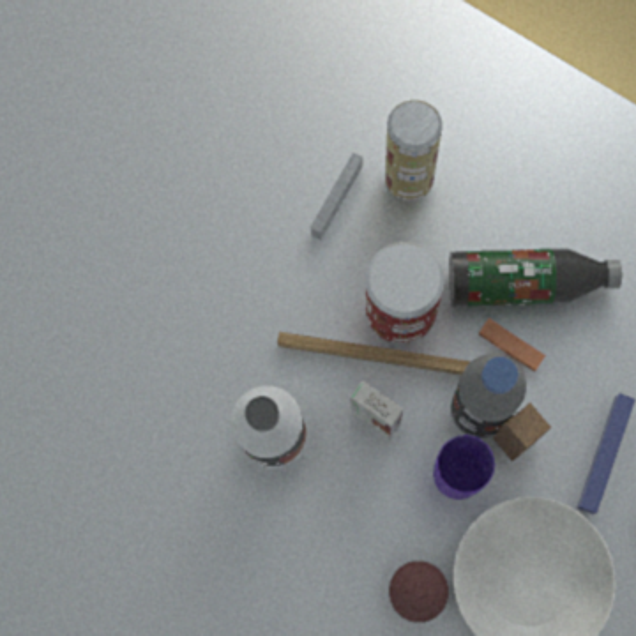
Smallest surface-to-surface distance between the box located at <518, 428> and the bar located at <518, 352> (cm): 5
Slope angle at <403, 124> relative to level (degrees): 0
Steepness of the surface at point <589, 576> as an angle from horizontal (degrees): 38
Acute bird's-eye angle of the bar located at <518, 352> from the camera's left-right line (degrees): 36
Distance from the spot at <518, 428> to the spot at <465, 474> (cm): 11
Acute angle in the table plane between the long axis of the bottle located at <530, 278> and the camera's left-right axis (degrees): 1
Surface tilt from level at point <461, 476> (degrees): 0
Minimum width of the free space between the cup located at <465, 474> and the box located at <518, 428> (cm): 2
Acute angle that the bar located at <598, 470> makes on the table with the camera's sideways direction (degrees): 67
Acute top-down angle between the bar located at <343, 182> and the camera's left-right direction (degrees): 62
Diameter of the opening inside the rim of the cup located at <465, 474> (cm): 5
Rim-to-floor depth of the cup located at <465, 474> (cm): 7
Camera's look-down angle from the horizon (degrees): 74
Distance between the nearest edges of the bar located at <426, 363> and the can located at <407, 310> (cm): 1
